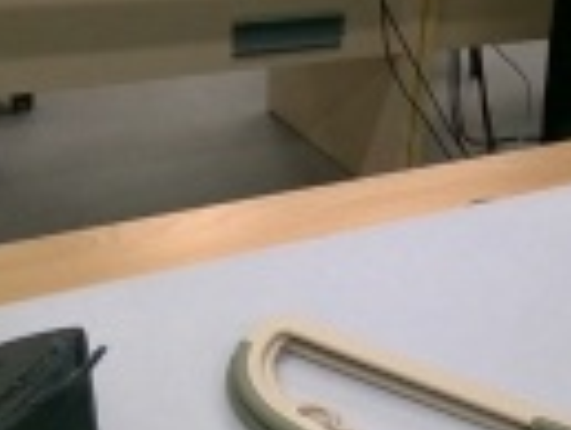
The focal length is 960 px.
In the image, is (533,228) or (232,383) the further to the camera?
(533,228)

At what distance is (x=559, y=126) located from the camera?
65.66 inches

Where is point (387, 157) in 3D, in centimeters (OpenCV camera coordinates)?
(21.0, -11.5, 195.0)

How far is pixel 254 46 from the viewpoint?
5.485 ft

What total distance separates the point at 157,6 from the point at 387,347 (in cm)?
120.5

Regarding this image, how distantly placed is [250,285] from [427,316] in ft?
0.302

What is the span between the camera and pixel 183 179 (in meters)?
1.995

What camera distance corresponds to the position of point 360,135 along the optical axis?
6.604ft

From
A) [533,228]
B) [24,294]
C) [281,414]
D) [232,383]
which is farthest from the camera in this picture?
[533,228]

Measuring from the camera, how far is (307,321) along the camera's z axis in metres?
0.456

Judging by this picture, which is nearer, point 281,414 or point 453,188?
point 281,414

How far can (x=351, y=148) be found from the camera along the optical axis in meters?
2.055

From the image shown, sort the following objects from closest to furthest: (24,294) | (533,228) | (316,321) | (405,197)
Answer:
1. (316,321)
2. (24,294)
3. (533,228)
4. (405,197)

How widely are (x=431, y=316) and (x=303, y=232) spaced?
137mm

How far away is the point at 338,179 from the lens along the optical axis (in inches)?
80.01

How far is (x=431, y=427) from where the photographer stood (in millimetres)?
399

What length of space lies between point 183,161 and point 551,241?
61.48 inches

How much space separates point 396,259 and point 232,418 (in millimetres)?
164

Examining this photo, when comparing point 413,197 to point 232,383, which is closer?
point 232,383

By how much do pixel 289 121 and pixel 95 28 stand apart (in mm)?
783

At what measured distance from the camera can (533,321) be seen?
1.566ft

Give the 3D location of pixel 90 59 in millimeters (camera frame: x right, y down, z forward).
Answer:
(-291, -234, 1560)

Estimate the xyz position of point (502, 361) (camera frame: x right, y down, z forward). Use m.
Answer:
(0.104, 0.069, 0.445)
